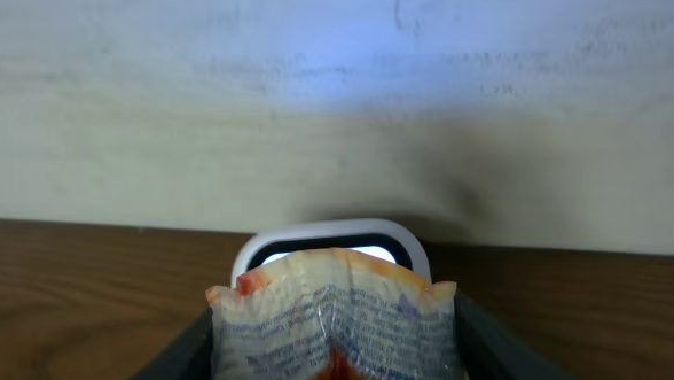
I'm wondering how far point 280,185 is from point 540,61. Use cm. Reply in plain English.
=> Measured in 3D, the distance from point 540,61 to point 280,185 is 14.7 cm.
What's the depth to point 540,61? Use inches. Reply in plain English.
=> Relative to the camera, point 540,61 sits at a depth of 5.6 in.
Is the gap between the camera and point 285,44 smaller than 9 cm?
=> No
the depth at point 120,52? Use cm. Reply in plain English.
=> The range from the camera to point 120,52 is 16.2 cm.
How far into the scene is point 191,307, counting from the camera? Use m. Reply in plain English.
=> Along the camera's viewing axis, point 191,307 is 0.246 m out.
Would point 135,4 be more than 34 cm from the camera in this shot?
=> No
